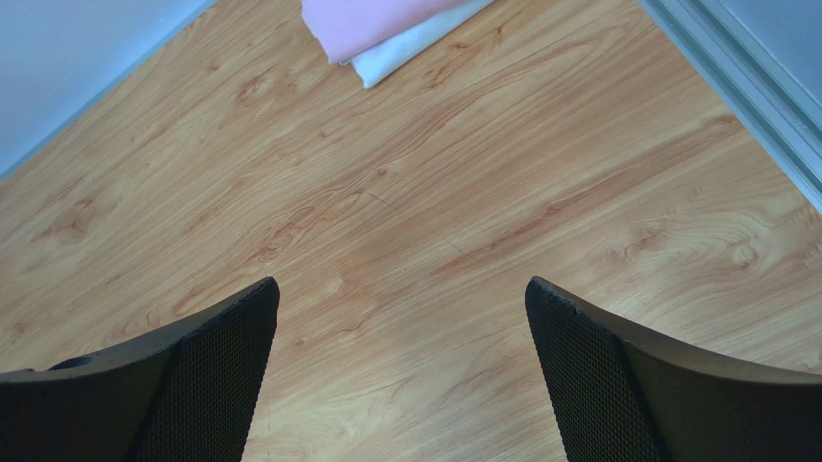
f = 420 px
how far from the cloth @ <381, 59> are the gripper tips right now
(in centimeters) 30.5
